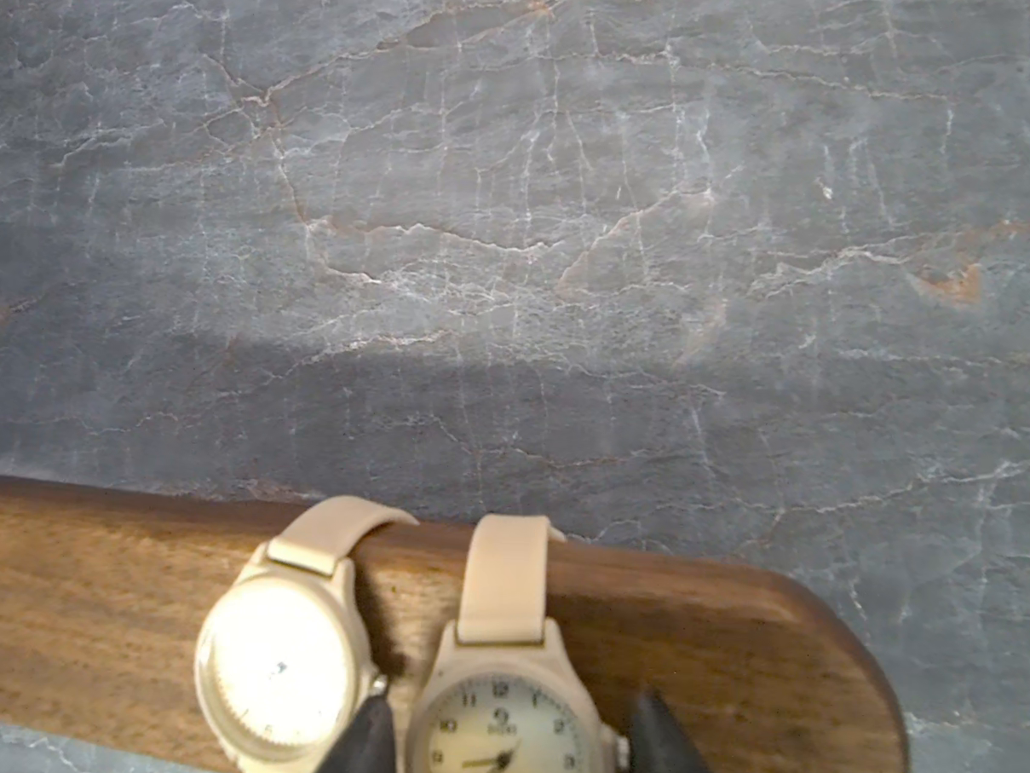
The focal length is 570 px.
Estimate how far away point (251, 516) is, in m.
0.118
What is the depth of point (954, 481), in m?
0.168
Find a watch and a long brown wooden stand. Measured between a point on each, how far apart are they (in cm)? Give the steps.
Watch: at (516, 756), depth ≈ 8.2 cm
Long brown wooden stand: at (56, 589), depth ≈ 12.0 cm
Difference in the image plane ≈ 9.7 cm
Depth difference = 12.0 - 8.2 = 3.8 cm
Distance = √(difference in the image plane² + depth difference²) = √(9.7² + 3.8²) = 10.4 cm
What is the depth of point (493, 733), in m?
0.083
